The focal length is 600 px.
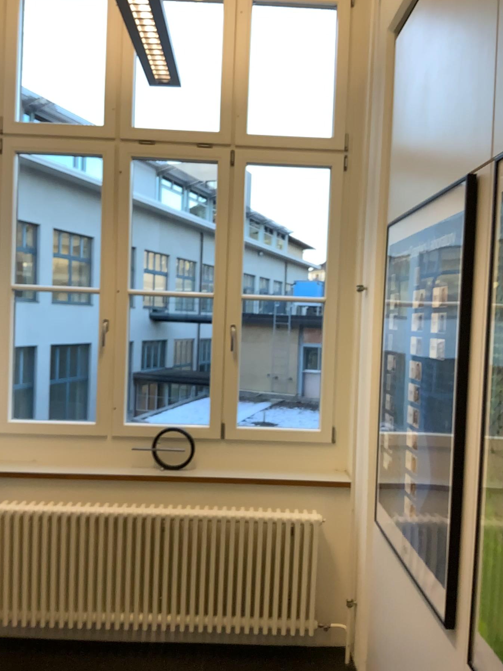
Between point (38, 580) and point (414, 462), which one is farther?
point (38, 580)

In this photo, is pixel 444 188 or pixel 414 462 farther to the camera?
pixel 414 462

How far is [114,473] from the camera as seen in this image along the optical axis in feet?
10.4

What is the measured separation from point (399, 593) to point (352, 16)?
9.26 ft

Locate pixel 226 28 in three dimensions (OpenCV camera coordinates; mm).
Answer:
(-133, -1635, 3196)

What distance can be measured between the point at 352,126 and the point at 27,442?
2438 millimetres

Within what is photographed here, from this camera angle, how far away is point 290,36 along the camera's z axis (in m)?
3.93

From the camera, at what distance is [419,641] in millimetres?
1968

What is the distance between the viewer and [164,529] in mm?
3000

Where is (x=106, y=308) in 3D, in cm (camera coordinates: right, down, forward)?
(-79, -15, 328)

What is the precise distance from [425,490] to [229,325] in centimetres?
157

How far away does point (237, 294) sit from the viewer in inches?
128

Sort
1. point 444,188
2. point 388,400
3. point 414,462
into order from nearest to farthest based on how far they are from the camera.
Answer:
point 444,188 < point 414,462 < point 388,400

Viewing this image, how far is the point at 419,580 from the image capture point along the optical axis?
1.97 m

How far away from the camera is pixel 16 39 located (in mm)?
3205

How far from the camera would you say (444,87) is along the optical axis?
1958mm

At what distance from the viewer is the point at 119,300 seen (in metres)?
3.31

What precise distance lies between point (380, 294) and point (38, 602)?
223 cm

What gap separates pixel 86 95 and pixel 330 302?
255 centimetres

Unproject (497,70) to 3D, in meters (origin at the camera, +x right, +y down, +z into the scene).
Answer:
(0.63, -0.67, 1.52)

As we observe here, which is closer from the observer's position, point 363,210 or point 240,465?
point 363,210

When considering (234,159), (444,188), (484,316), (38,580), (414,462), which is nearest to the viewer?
(484,316)

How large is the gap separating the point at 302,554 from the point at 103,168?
228 centimetres
